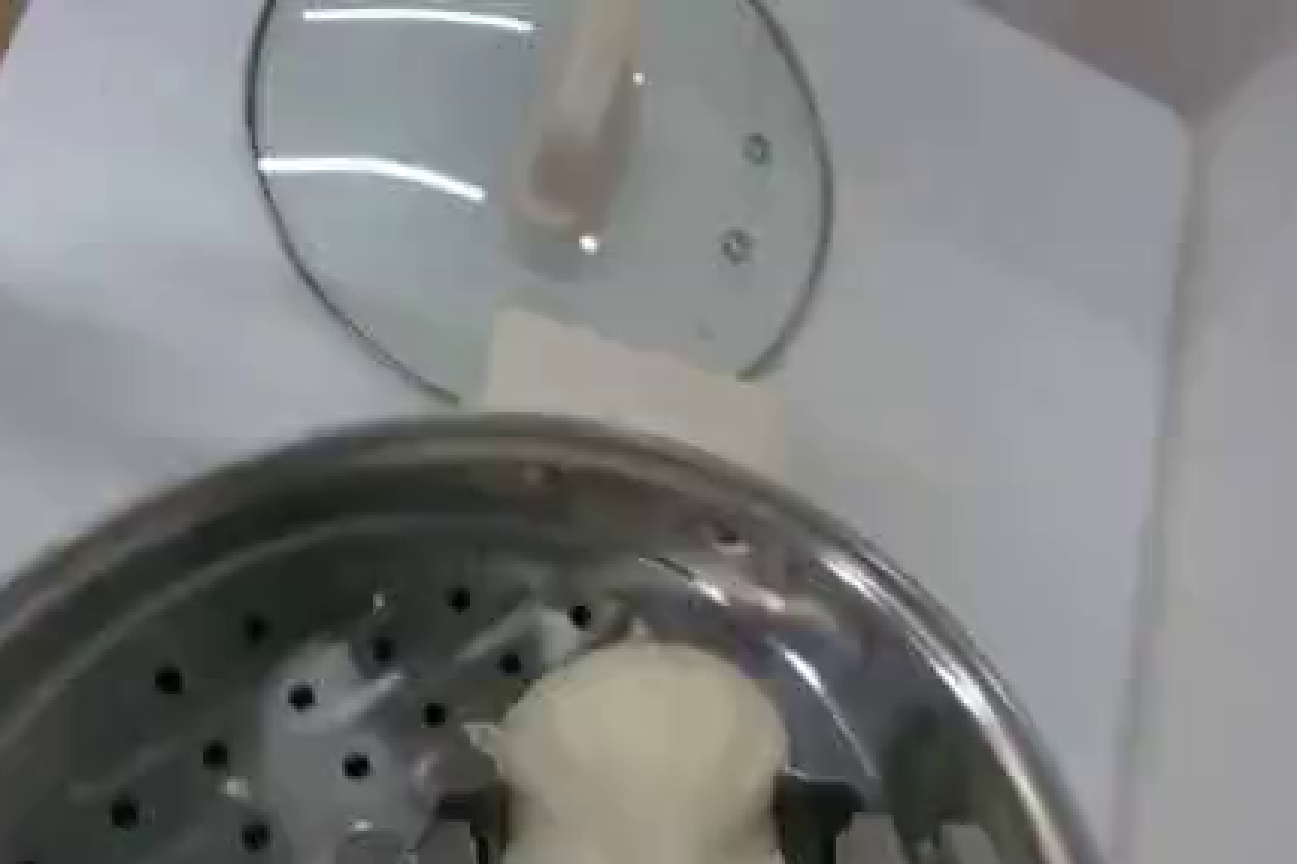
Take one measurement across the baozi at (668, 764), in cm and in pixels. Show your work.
Physical size ~ 5.6 cm
Edge pixels: (501, 767), (786, 762)
Apparent size = sqrt((786 - 501)**2 + (767 - 762)**2) = 285 px
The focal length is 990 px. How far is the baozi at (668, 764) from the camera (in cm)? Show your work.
Distance from the camera = focal length * physical size / apparent size = 990 * 5.6 / 285 = 19.5 cm
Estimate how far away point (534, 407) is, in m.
0.234
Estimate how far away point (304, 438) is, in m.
0.238
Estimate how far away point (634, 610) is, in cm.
27.8
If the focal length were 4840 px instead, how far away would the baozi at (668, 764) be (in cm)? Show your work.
Distance from the camera = focal length * physical size / apparent size = 4840 * 5.6 / 285 = 95.1 cm
